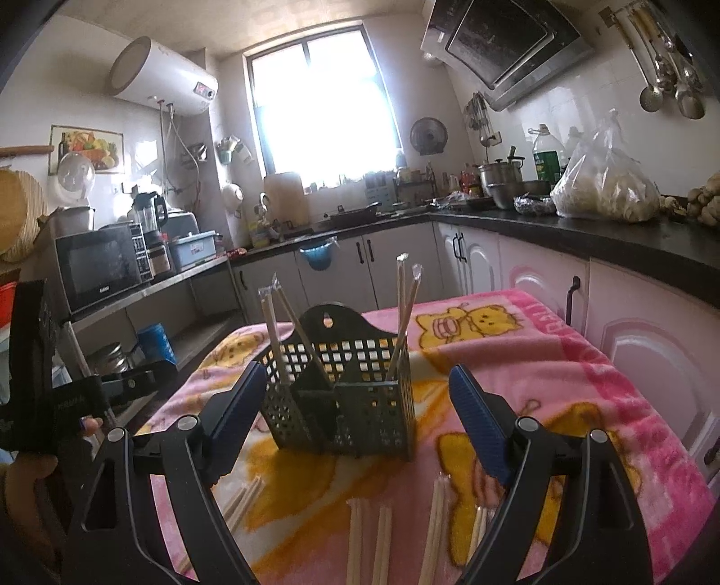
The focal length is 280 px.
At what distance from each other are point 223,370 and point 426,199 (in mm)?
1772

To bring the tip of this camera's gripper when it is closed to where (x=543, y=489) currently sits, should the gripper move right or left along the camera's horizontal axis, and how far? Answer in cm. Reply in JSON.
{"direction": "right", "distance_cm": 4.8}

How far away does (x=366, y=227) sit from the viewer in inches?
60.35

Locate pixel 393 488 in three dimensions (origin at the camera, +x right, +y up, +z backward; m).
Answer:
(0.034, -0.192, -0.225)

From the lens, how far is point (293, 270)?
1.617 meters

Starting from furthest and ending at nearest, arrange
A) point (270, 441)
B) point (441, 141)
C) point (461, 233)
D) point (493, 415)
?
1. point (441, 141)
2. point (461, 233)
3. point (270, 441)
4. point (493, 415)

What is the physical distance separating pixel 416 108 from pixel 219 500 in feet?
7.828

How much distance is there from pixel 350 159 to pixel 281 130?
2.190 feet

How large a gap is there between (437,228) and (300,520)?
1474mm

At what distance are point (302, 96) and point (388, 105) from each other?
736 mm

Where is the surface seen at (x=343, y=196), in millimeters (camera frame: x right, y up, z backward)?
(-116, 763, -2023)

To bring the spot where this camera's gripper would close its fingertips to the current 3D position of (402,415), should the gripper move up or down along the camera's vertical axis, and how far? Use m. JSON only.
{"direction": "down", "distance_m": 0.076}

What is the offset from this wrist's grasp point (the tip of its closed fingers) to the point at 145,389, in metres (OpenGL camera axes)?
(-0.137, -0.024, -0.001)

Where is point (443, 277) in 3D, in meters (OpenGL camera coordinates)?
(0.495, 0.109, -1.561)

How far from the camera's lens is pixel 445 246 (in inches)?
54.75

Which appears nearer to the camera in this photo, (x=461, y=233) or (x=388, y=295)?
(x=461, y=233)

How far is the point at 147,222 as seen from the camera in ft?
3.209

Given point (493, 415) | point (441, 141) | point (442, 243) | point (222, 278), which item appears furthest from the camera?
point (441, 141)

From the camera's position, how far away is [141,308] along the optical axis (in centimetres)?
118.7

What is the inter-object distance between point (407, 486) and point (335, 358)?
6.69 inches

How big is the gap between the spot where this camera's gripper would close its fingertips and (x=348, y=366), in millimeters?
167

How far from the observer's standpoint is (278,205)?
1997 millimetres

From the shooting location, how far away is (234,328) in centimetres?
154.3

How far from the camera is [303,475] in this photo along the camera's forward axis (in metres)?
0.260

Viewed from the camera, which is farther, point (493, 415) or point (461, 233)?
point (461, 233)

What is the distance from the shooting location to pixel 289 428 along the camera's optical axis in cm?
29.3

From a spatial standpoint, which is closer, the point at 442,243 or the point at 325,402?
the point at 325,402
